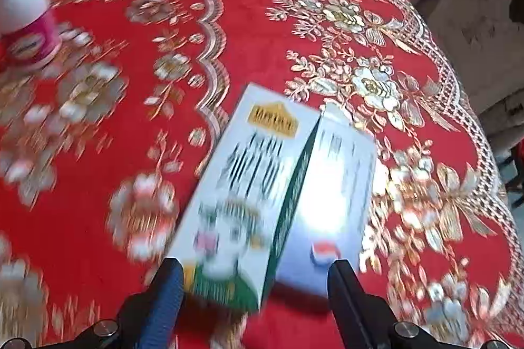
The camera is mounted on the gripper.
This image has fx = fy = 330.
the white-and-blue carton at (x=327, y=203)/the green-and-white carton at (x=243, y=193) farther from lens = white-and-blue carton
breadth of the green-and-white carton at (x=243, y=193) (cm) = 4.6
depth at the white-and-pink bottle at (x=19, y=2) (cm) = 15.3
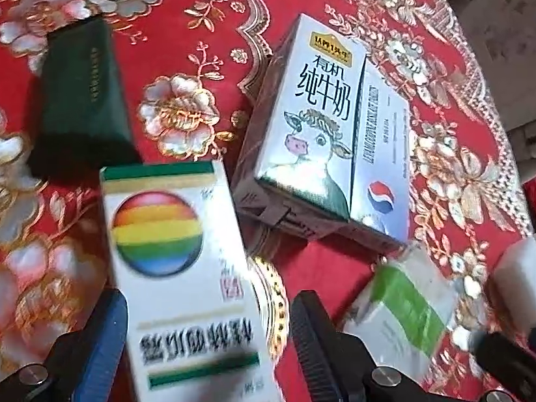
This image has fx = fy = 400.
breadth of the rainbow disc at (x=157, y=234) (cm) = 3.3
depth at the rainbow disc at (x=157, y=234) (cm) = 14.4
